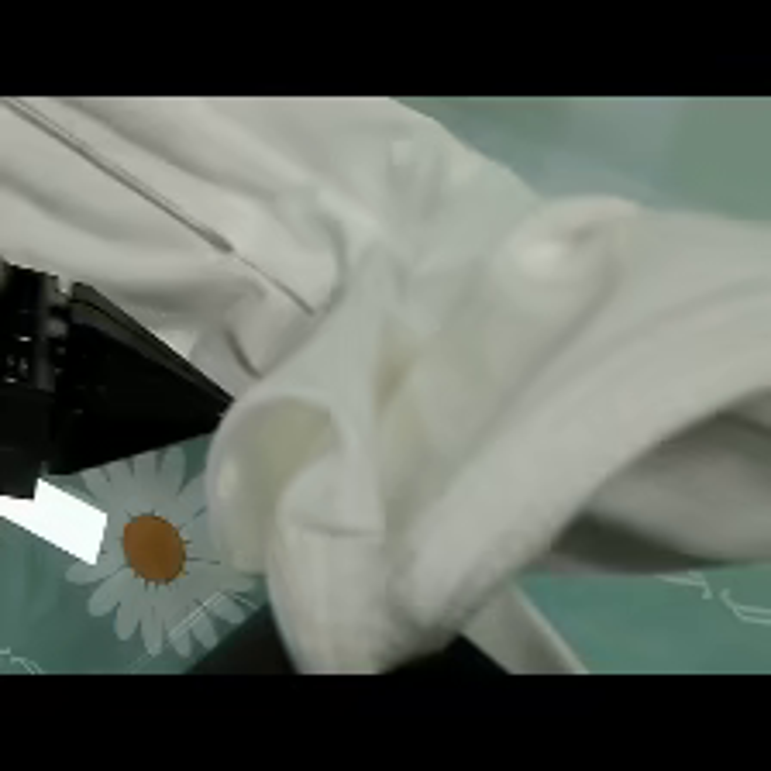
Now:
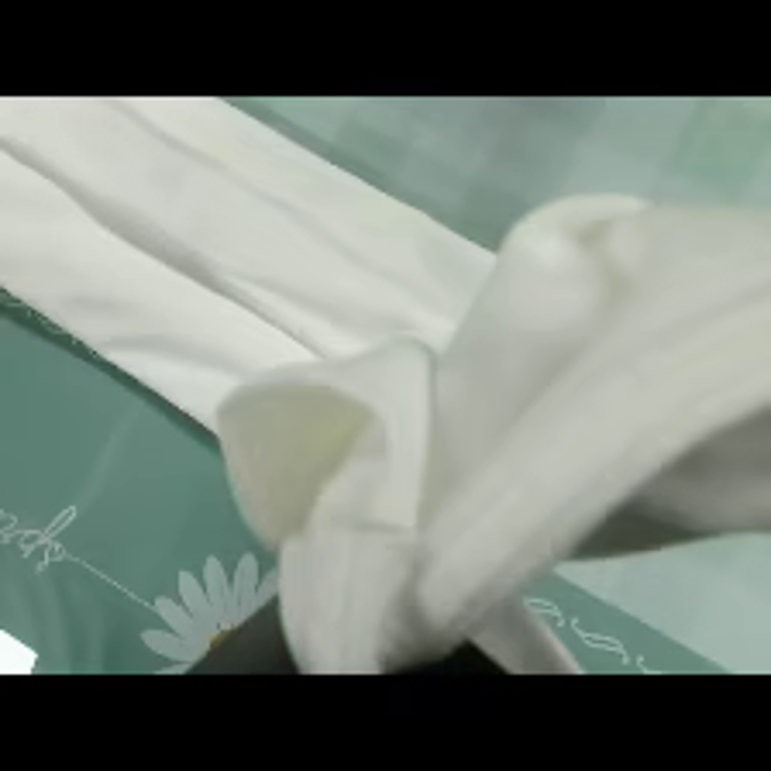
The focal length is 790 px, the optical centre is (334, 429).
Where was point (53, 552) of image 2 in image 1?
out of view
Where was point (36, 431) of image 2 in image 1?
out of view
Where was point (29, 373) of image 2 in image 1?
out of view
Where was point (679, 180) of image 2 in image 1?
out of view
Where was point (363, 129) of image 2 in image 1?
out of view
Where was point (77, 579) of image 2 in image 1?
out of view
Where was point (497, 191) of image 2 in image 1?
out of view
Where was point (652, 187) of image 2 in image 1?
out of view
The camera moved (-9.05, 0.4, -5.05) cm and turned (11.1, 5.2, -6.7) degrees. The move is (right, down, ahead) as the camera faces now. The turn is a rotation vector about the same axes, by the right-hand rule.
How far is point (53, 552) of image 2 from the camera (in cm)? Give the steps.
Match in image 1: out of view, so can't triangulate
Estimated depth ≈ 46.3 cm
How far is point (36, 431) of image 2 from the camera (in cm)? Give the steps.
Match in image 1: out of view, so can't triangulate
Estimated depth ≈ 46.5 cm
